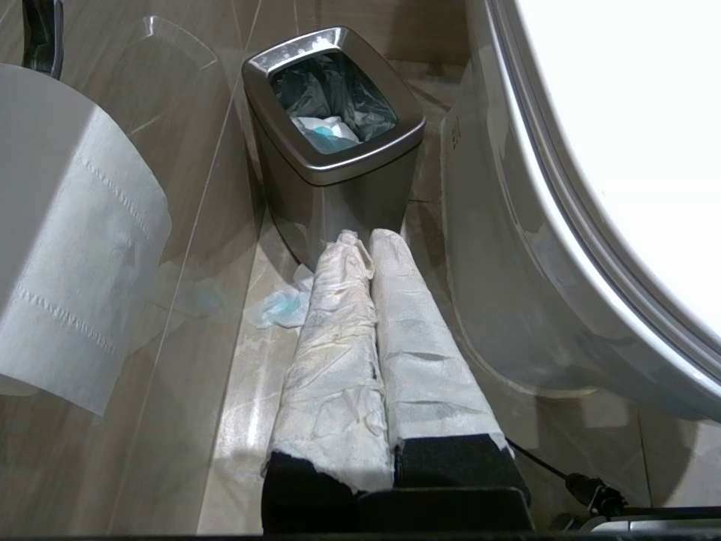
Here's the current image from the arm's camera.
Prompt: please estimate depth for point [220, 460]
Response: about 66.8 centimetres

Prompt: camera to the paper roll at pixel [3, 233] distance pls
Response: about 13.3 centimetres

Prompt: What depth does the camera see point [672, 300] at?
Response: about 31.9 centimetres

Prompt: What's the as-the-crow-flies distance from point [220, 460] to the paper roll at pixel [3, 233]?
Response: about 61.1 centimetres

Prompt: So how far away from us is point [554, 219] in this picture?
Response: about 38.0 centimetres

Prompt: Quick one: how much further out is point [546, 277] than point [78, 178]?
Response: about 27.6 centimetres

